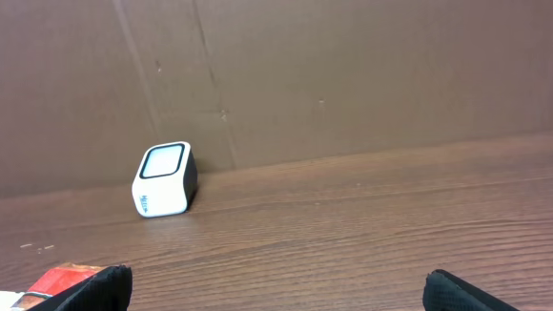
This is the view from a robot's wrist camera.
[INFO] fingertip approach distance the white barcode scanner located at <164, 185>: 0.375 meters
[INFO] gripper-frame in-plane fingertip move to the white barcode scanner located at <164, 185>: left 0.187 meters, down 0.160 meters
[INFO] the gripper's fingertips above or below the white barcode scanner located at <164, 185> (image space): below
